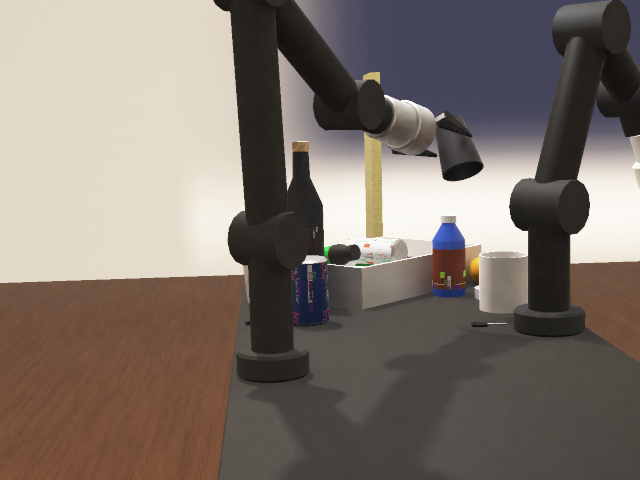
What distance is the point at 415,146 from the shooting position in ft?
5.25

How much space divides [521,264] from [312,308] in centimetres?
37.1

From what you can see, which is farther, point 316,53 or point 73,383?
point 73,383

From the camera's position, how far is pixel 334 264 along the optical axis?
74.91 inches

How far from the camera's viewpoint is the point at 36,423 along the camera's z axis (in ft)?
10.97

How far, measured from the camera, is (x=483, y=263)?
1.74 meters

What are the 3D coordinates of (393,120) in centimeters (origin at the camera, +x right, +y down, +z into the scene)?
(11.3, -18.4, 154.4)

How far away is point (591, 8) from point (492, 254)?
465 mm

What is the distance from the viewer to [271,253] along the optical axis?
1.29 m

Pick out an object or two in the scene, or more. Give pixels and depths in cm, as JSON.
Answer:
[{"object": "can", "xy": [310, 292], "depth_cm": 165.4}, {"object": "mug", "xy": [502, 281], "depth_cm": 171.9}]

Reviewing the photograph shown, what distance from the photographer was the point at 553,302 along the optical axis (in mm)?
1550

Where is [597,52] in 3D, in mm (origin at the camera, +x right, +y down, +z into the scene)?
(434, -293, 1567)

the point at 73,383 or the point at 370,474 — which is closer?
the point at 370,474

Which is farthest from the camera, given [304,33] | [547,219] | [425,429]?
[547,219]

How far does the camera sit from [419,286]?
1.92m

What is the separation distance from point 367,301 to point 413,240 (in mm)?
403

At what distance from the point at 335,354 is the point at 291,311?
15.3 cm

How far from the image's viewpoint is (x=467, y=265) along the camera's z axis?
2030 mm
